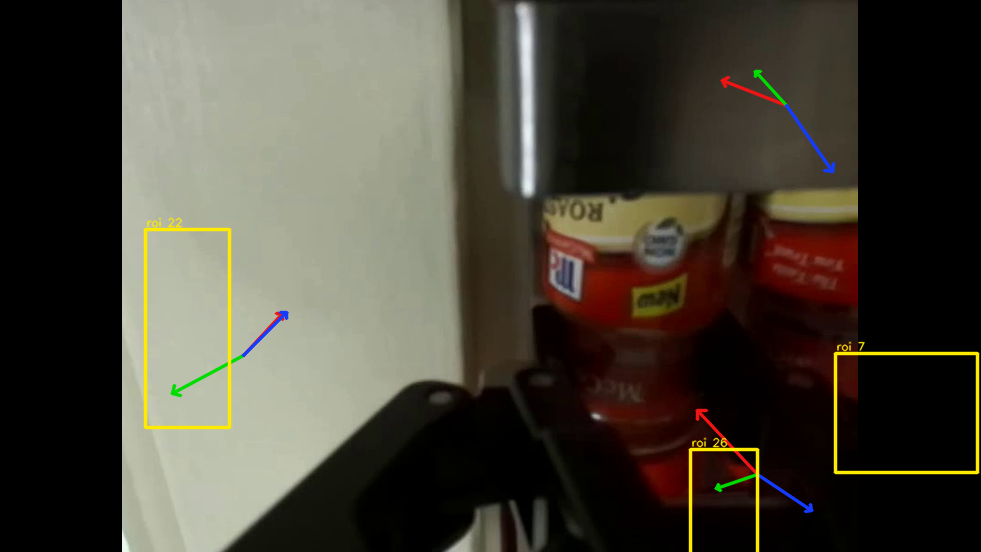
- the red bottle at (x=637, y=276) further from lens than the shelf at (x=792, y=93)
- Yes.
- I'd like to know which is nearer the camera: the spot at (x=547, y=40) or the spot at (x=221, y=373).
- The spot at (x=547, y=40).
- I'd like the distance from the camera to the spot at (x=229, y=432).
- About 18.5cm.
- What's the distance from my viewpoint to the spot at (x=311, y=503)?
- About 9.3cm.
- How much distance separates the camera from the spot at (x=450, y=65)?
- About 14.4cm.
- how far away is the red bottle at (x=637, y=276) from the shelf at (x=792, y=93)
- About 5.8cm.
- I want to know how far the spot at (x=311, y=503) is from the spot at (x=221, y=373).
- About 9.5cm.
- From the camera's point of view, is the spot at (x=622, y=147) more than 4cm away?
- Yes.
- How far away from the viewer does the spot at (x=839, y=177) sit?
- About 9.1cm.
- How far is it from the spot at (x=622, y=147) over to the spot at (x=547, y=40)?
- About 1.7cm.
